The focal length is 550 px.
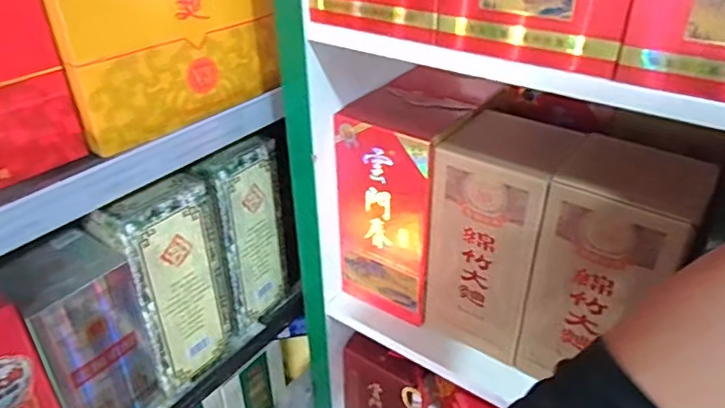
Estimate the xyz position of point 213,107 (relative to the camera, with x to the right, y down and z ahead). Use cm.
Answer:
(-17.3, -11.2, 64.3)

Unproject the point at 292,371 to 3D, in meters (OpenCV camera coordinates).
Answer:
(-0.139, 0.333, 1.099)

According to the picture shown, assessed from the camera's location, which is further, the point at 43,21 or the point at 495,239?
the point at 495,239

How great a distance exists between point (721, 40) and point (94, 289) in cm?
59.7

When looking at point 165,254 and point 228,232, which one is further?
point 228,232

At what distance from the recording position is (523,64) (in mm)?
449

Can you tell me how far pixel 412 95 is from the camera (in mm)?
683

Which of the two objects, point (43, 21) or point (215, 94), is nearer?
point (43, 21)

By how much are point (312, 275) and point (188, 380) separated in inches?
8.42

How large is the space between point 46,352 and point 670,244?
0.609 m

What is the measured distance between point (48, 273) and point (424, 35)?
45.5 centimetres

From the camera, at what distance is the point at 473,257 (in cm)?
63.7

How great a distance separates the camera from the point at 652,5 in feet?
1.240

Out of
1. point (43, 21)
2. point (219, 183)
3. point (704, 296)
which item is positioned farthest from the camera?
point (219, 183)

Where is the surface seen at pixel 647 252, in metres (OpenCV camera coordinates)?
(0.262, 0.044, 0.507)

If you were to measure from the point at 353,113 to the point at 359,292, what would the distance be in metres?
0.258

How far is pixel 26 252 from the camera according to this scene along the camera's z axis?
60.4 centimetres

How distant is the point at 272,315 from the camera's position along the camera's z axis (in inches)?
33.57

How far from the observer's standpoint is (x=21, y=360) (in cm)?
53.9

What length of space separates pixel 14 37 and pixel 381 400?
2.206 feet

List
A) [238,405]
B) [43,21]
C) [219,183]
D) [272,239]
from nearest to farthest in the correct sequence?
1. [43,21]
2. [219,183]
3. [272,239]
4. [238,405]

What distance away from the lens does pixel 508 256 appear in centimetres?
60.7

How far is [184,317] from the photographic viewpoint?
695 mm
